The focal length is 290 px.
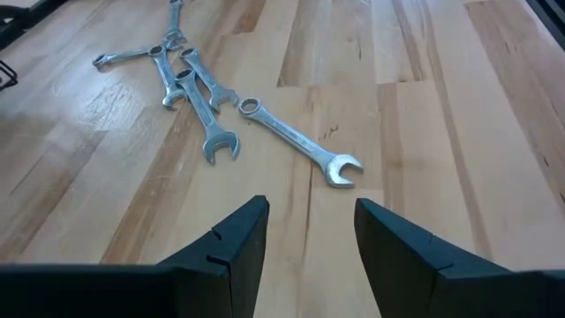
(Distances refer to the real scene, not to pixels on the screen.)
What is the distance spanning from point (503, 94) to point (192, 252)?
23.7 centimetres

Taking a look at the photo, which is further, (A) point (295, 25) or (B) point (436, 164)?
(A) point (295, 25)

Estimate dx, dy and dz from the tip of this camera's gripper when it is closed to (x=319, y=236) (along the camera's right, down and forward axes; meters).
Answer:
(0.010, 0.024, 0.056)

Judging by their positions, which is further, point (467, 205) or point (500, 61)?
point (500, 61)

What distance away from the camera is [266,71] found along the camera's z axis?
27.9 cm

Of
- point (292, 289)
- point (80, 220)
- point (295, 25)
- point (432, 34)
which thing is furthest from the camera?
point (295, 25)

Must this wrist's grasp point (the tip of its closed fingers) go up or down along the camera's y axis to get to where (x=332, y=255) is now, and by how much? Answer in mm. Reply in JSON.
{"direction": "down", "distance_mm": 33}

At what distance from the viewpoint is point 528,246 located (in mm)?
141

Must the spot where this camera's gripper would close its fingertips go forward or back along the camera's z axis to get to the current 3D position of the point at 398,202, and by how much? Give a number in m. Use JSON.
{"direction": "forward", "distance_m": 0.060}

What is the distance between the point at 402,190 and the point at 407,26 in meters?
0.193

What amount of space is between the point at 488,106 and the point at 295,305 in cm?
18.7

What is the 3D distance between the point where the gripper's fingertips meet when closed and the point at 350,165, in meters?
0.090

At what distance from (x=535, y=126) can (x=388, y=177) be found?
101 mm

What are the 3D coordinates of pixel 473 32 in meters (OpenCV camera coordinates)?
(0.170, -0.117, 0.255)

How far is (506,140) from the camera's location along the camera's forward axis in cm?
18.1

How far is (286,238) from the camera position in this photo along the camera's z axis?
169 millimetres

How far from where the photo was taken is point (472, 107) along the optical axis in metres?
0.202

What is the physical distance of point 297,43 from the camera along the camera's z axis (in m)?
0.301

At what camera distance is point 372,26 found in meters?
0.293

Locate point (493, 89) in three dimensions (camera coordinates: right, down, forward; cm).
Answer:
(15.4, -5.3, 20.9)

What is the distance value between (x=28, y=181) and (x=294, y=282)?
9.93 inches

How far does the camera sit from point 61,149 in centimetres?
26.8

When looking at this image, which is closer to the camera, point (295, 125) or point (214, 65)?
point (295, 125)

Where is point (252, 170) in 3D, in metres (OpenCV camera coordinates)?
(-0.023, 0.006, 0.207)

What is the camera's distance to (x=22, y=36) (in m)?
0.495

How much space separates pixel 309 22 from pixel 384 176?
0.222m

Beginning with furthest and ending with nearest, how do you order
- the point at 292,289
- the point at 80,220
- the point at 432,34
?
the point at 432,34, the point at 80,220, the point at 292,289
